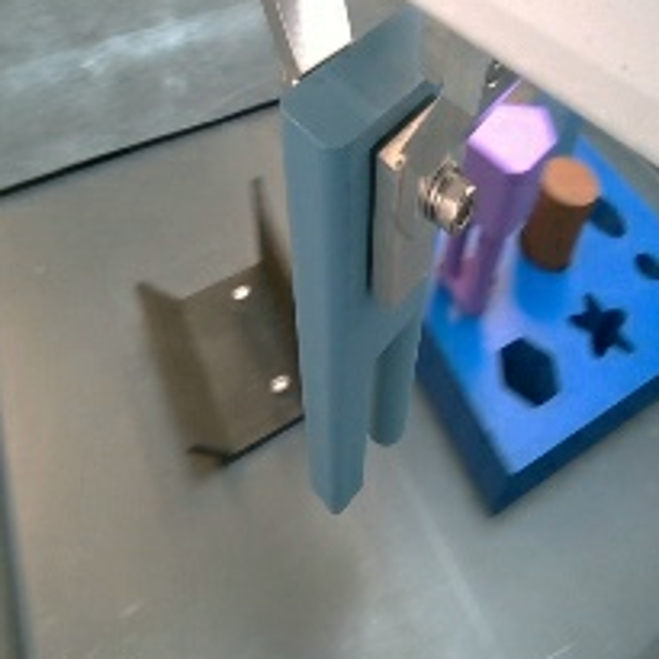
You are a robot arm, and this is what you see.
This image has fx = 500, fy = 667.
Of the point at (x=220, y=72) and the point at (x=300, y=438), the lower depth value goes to the point at (x=300, y=438).
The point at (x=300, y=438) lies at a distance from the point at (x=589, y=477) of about 21.0 cm.
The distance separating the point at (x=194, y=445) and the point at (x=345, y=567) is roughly 11.4 cm.
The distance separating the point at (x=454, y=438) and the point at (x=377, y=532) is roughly 7.6 cm.
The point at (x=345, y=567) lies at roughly 32.2 cm from the camera.
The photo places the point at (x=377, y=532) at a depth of 33.3 cm.
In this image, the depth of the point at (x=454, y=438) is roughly 35.8 cm.
